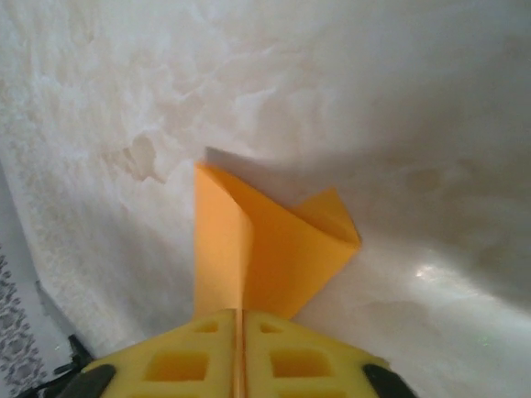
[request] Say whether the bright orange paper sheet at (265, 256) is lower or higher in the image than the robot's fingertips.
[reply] higher
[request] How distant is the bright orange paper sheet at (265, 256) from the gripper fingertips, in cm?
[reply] 3.4
